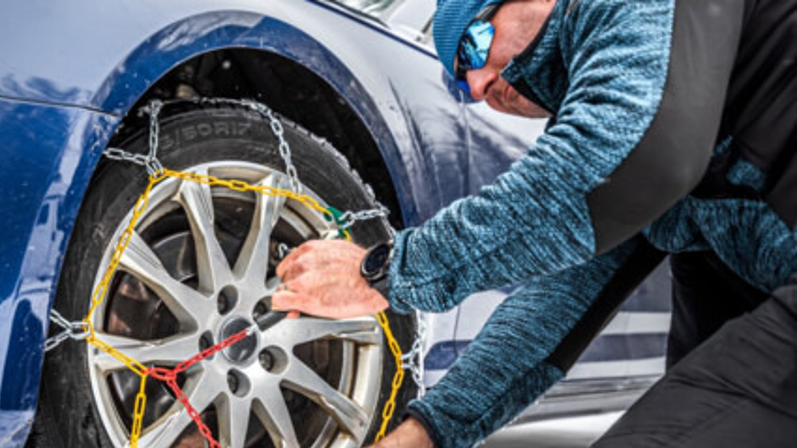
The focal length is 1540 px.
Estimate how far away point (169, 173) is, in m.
1.977
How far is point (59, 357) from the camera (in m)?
1.879
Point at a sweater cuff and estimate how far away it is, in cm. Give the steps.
Pixel: (411, 278)
Edge pixels: (398, 233), (428, 312)
Span in pixels = √((428 - 398)² + (312 - 233)²) = 85 px
Actual span ≈ 9.4 cm
Depth = focal length · actual span / span in pixels = 1540 · 9.4 / 85 = 170.3 cm
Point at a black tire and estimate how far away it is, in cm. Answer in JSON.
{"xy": [70, 390], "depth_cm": 188.6}
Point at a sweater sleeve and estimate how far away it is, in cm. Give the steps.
Pixel: (527, 347)
Edge pixels: (430, 435), (646, 240)
Span in pixels = √((646 - 430)² + (435 - 240)²) = 291 px
Actual span ≈ 38.1 cm
Depth = focal length · actual span / span in pixels = 1540 · 38.1 / 291 = 201.6 cm
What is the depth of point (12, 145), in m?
1.789
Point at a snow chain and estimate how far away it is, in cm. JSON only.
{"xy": [165, 375], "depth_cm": 199.3}
